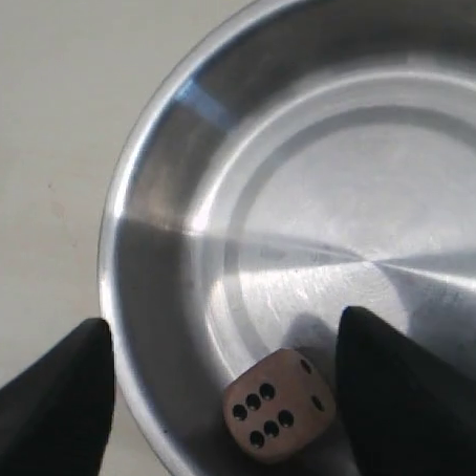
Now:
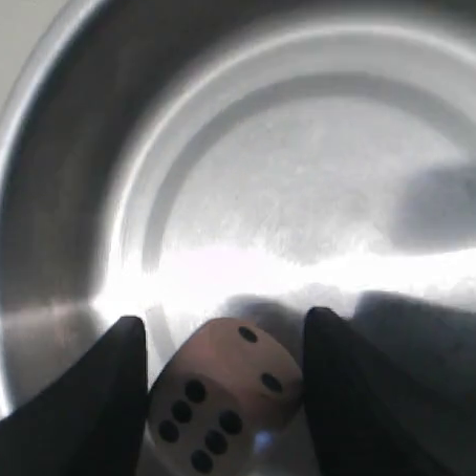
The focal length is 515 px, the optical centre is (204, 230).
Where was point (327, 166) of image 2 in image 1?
[402, 180]
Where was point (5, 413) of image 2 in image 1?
hidden
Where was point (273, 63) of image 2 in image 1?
[376, 89]
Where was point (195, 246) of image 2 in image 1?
[277, 221]
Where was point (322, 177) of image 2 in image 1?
[396, 188]
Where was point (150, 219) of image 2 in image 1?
[244, 192]
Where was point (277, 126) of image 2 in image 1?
[368, 140]
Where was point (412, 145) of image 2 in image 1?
out of view
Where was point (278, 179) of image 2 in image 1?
[359, 182]
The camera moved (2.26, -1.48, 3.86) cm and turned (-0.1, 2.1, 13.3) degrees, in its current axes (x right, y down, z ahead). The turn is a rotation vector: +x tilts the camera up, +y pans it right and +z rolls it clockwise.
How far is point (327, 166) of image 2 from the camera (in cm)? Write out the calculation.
In image 1: (402, 180)
Lens distortion: small
Corrected for the turn = (402, 180) rotated by (0.1, -2.1, -13.3) degrees = (364, 138)
Parallax in x = 364 - 327 = 37 px
Pixels from centre = 364 - 204 = 160 px
Depth = (focal length * move right - pixels from centre * move ahead) / parallax = (515 * 2.26 - 160 * 3.86) / 37 = (1163.9 - 617.6) / 37 = 546.3 / 37 = 14.8 cm
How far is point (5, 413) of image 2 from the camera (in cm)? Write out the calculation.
In image 1: hidden, so can't triangulate
Estimated depth: about 14.1 cm
